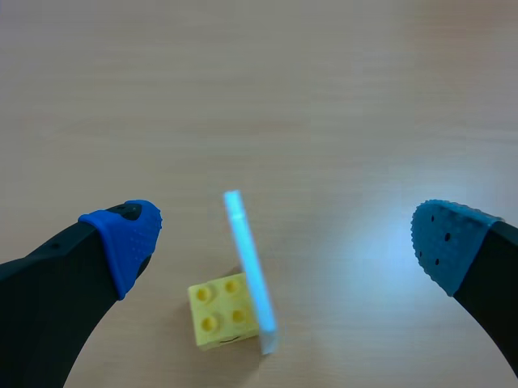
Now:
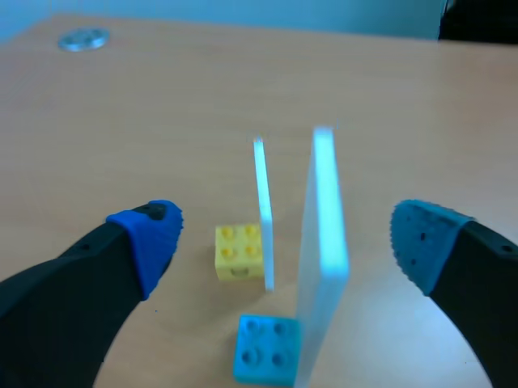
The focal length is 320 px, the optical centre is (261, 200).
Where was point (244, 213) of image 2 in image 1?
[217, 252]
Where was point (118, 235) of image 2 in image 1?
on the gripper
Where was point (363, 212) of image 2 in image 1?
[353, 222]
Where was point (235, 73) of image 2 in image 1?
[168, 58]
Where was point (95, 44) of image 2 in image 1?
out of view
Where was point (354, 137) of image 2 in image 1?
[324, 124]
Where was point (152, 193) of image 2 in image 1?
hidden
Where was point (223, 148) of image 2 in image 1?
[174, 165]
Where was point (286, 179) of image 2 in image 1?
[257, 196]
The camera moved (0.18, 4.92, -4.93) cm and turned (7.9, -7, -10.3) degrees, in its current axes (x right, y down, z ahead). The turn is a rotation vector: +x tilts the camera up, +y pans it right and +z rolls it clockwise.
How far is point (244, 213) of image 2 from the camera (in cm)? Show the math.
In image 1: (217, 252)
Lens distortion: small
With the camera's turn undone = (217, 252) rotated by (-7.9, 7, 10.3) degrees = (243, 292)
Parallax in y = 292 − 213 = 79 px
Pixels from centre = 292 − 200 = 92 px
Depth = (focal length × move down − pixels from centre × move ahead) ÷ parallax = (320 × 4.92 − 92 × (-4.93)) ÷ 79 = (1574.4 − (-453.56)) ÷ 79 = 2027.96 ÷ 79 = 25.7 cm
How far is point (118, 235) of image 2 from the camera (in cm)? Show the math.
In image 1: it moves with the camera, so can't triangulate
Depth by eye ≈ 8.6 cm
